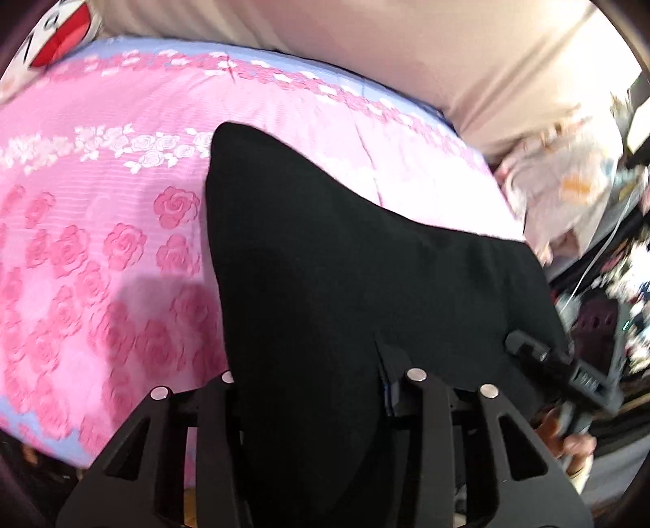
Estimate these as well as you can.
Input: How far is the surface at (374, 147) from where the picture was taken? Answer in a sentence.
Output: Seen from the camera, the surface at (374, 147) lies at a depth of 30.7cm.
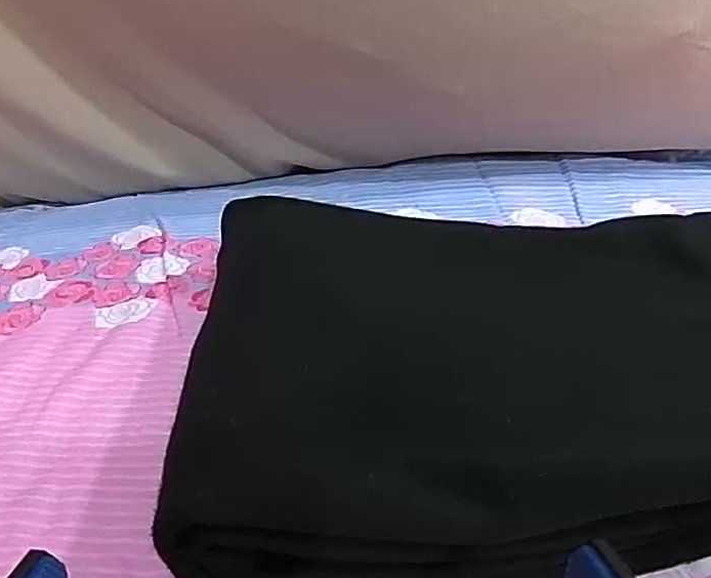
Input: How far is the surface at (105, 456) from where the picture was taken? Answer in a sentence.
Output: Seen from the camera, the surface at (105, 456) lies at a depth of 22.4cm.
